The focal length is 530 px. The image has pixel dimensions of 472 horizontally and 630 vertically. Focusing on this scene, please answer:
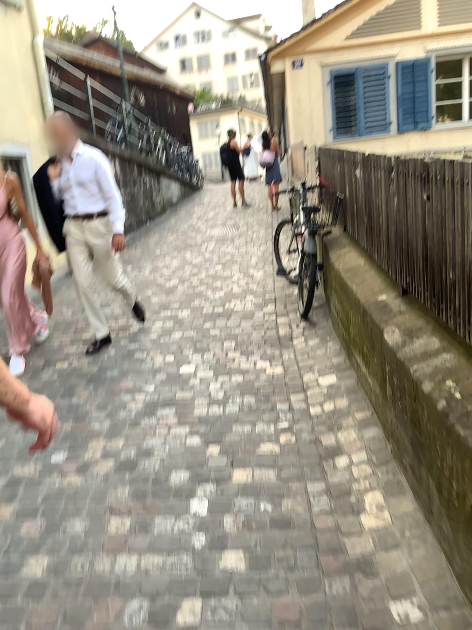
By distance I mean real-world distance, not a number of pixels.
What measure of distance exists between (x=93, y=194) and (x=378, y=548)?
2993mm

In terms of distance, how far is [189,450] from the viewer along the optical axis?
103 inches

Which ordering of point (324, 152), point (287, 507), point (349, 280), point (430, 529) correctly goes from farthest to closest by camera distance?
1. point (324, 152)
2. point (349, 280)
3. point (287, 507)
4. point (430, 529)

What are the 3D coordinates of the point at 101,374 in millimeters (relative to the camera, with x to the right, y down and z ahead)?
(-933, 417, 3605)

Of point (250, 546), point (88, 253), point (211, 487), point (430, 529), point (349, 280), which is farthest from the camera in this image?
point (88, 253)

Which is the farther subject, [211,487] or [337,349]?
[337,349]

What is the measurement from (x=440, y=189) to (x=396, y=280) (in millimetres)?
835

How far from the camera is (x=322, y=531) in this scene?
6.61ft

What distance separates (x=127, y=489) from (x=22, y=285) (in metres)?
2.04

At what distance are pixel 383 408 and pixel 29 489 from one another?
1659mm

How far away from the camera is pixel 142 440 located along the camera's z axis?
2.74 meters

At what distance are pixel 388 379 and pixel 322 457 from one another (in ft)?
1.75

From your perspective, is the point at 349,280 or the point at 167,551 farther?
the point at 349,280

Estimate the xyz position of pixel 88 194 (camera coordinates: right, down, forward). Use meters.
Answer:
(-1.07, -0.86, 3.80)

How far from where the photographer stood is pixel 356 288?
2.94 metres

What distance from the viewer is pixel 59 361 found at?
12.7 feet

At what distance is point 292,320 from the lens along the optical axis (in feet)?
14.1

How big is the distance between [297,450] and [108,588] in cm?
107

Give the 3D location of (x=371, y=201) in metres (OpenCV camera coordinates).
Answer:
(0.75, -0.62, 2.94)

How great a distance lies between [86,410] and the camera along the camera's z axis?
3105mm

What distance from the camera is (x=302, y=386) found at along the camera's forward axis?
317cm

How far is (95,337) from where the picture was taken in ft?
13.4

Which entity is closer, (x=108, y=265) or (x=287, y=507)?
(x=287, y=507)
